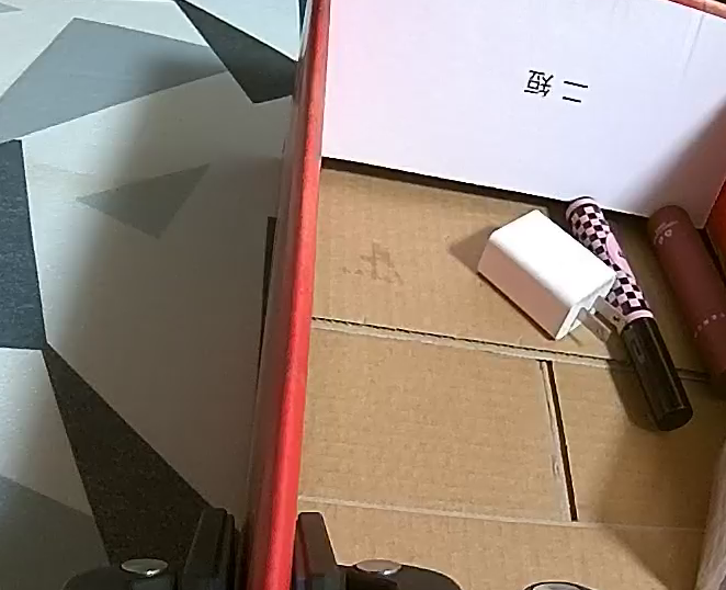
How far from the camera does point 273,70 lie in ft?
1.428

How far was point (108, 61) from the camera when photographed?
419 millimetres

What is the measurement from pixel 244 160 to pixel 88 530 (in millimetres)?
197

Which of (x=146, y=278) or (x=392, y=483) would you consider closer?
(x=392, y=483)

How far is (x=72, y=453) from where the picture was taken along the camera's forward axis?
0.796 ft

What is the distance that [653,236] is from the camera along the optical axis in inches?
13.99

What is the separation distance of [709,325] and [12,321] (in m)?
0.265

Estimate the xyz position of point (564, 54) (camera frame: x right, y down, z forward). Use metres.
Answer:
(0.082, -0.097, 0.315)

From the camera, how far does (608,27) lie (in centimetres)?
30.6

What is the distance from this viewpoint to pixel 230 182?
35.5 centimetres

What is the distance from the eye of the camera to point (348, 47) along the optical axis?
0.312 metres

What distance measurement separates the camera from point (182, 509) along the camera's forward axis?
0.237 metres

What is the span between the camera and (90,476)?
0.238 metres

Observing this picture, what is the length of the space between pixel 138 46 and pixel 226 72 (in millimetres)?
57

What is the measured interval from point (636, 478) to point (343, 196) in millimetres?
163

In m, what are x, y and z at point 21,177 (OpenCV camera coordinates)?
(-0.148, -0.053, 0.334)

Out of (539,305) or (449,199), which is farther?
(449,199)

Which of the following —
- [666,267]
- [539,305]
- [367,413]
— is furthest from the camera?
[666,267]

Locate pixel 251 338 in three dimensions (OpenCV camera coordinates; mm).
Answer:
(-40, 15, 292)

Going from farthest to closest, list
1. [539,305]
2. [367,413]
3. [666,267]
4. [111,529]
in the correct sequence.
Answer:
1. [666,267]
2. [539,305]
3. [367,413]
4. [111,529]

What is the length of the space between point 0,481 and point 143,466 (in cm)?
4.5

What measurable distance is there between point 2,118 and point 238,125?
0.381 feet
